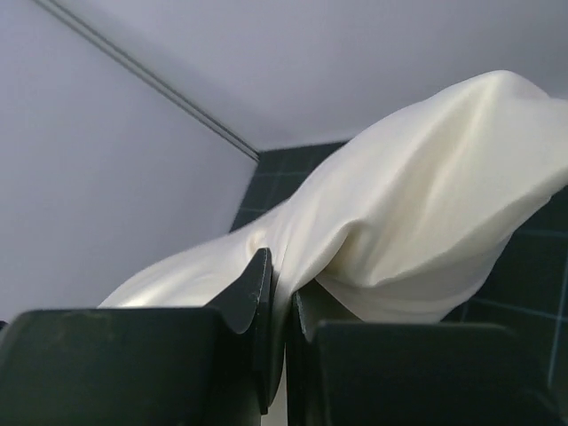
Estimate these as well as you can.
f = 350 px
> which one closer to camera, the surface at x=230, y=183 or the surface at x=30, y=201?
surface at x=30, y=201
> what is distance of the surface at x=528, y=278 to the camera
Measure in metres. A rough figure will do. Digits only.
0.46
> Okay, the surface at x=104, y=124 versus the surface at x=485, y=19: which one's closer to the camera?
surface at x=485, y=19
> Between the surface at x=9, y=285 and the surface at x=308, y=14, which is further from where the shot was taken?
surface at x=9, y=285
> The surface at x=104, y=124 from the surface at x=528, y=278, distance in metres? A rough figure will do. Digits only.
0.86
